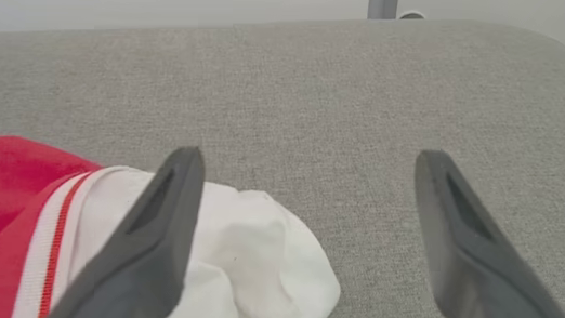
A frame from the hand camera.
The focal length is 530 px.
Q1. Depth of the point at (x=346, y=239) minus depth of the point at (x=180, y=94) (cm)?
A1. -8.1

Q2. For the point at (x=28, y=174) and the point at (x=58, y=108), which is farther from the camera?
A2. point at (x=58, y=108)

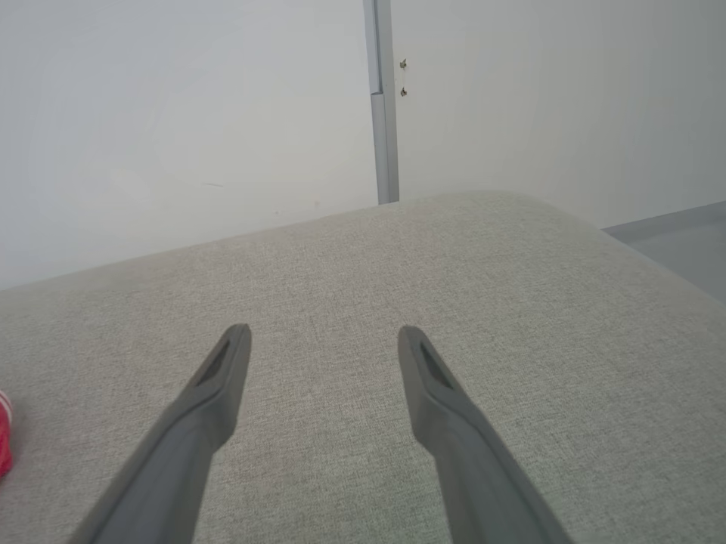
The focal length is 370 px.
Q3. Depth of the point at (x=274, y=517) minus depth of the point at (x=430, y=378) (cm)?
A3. 7.0

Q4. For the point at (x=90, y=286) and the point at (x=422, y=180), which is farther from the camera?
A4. point at (x=422, y=180)

